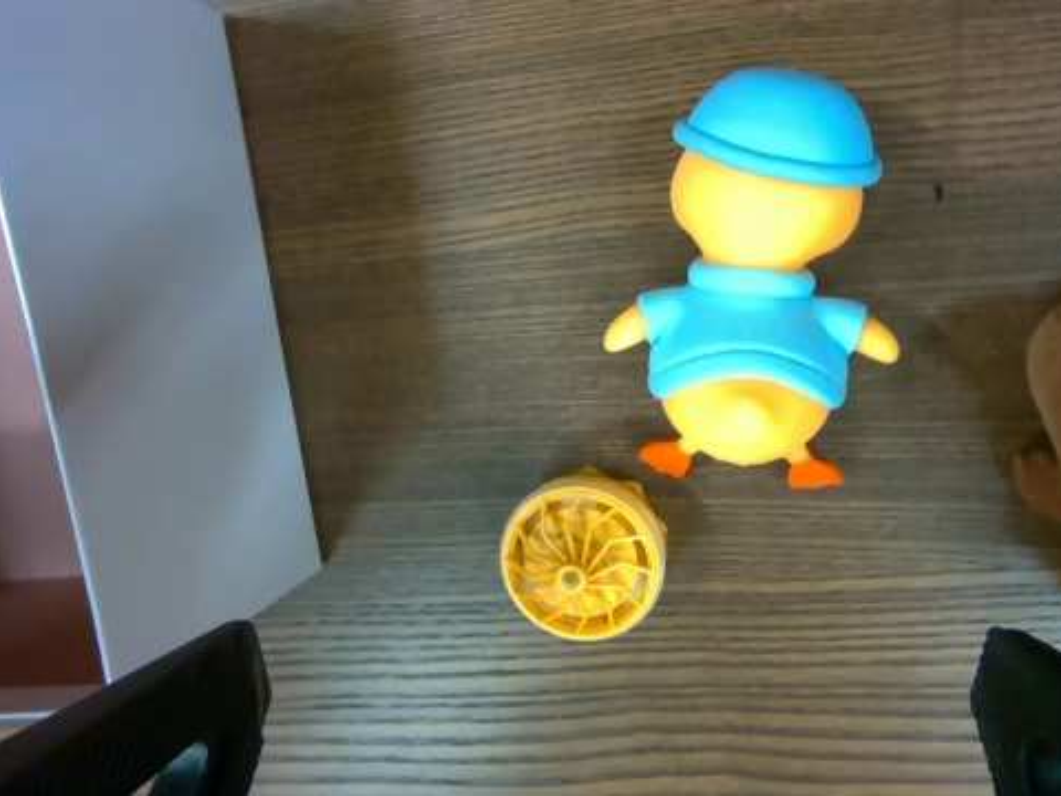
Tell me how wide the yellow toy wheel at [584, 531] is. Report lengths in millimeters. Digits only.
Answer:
50
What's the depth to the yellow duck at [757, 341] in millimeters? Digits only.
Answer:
181
